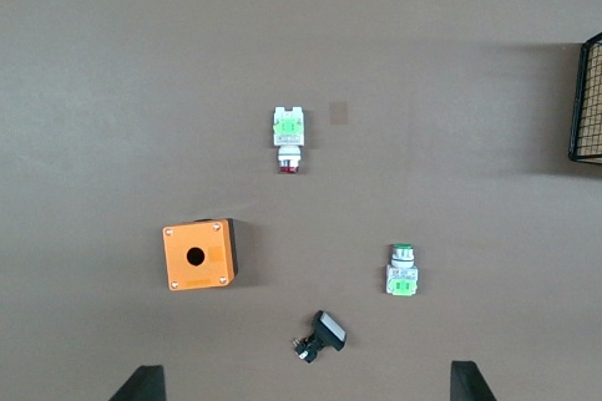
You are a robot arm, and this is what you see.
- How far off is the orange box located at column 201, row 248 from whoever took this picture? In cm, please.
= 57.4
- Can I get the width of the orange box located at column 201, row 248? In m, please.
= 0.080
